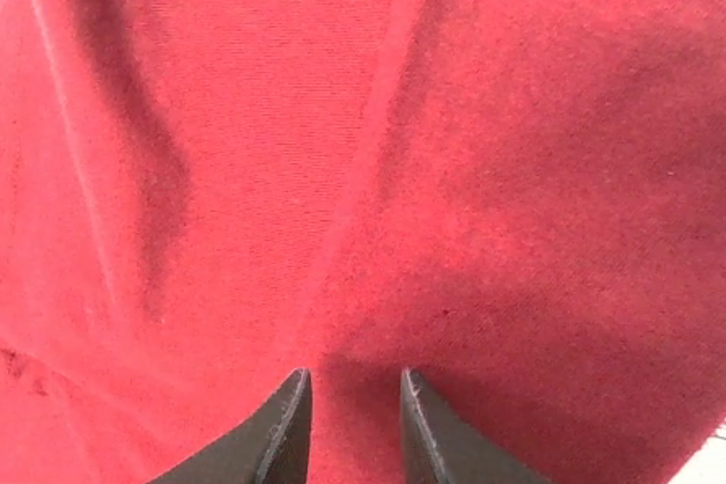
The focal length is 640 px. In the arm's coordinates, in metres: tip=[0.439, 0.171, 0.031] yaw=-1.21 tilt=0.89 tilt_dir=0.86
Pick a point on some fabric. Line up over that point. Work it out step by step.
Fabric: pixel (542, 155)
Where the gripper would land: (385, 370)
Gap right in the picture ≈ 0.038 m
Gap up in the picture ≈ 0.052 m
Picture right, in the arm's axes = (cos(yaw), sin(yaw)) = (cos(-1.21), sin(-1.21)) = (0.353, -0.936)
Picture up, in the arm's axes = (-sin(yaw), cos(yaw)) = (0.936, 0.353)
Move = gap right * picture right + gap up * picture up = 0.038 * (0.353, -0.936) + 0.052 * (0.936, 0.353) = (0.062, -0.017) m
Target = tip + move = (0.439, 0.171) + (0.062, -0.017) = (0.501, 0.154) m
Length of the move = sqrt(0.062^2 + (-0.017)^2) = 0.064 m
Lined up before moving (within 0.02 m)? 0.064 >= 0.02, so no
